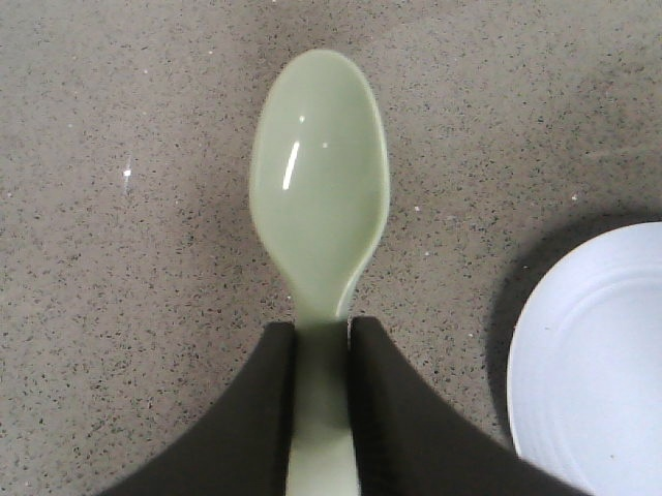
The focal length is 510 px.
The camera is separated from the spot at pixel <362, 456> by 0.099 metres.
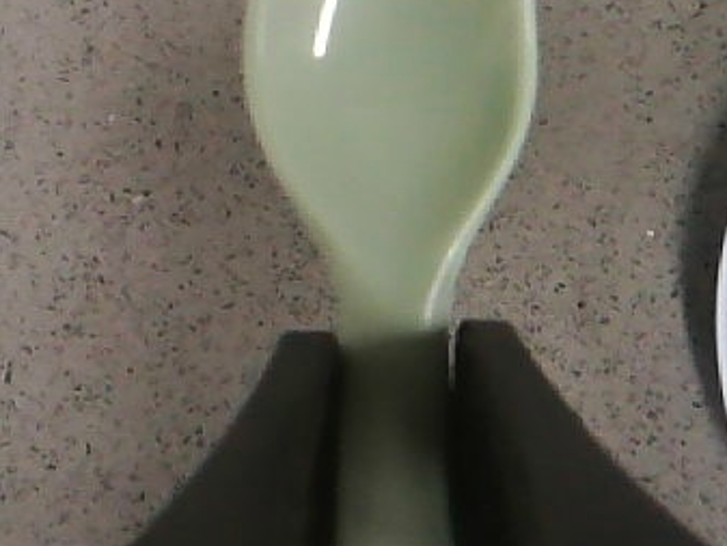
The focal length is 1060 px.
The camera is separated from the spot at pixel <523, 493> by 0.086 metres.
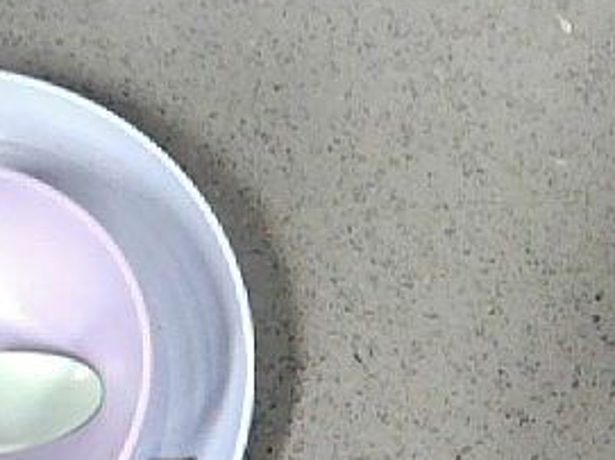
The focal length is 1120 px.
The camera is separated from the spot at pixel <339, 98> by 0.435 metres.
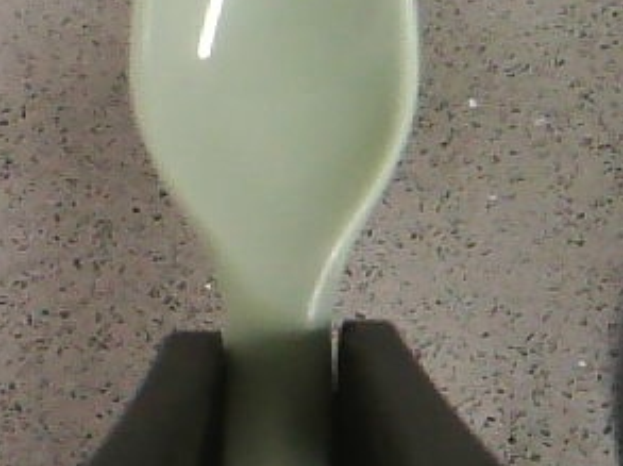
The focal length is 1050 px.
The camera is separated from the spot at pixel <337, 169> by 0.130 metres.
